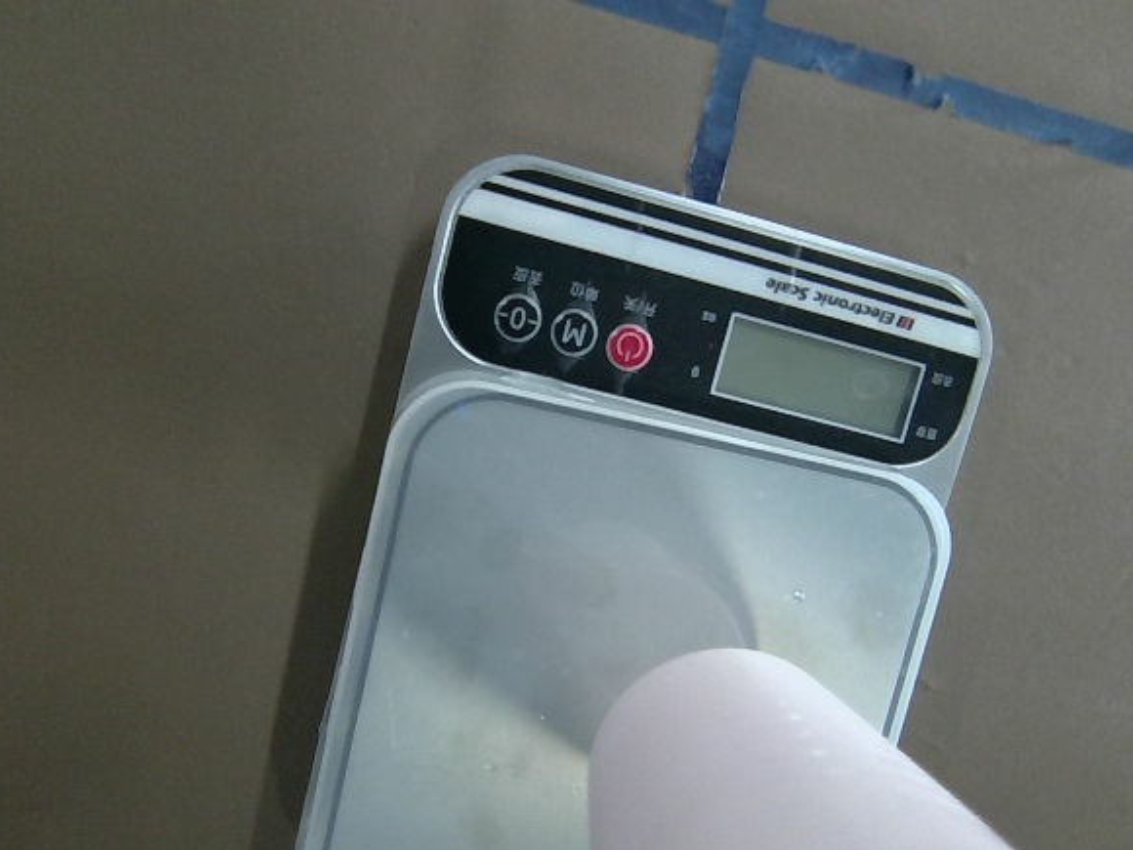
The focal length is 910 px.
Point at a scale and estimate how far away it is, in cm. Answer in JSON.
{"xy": [682, 421], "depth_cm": 22.3}
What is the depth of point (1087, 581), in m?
0.277
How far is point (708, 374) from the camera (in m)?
0.234
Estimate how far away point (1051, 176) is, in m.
0.256
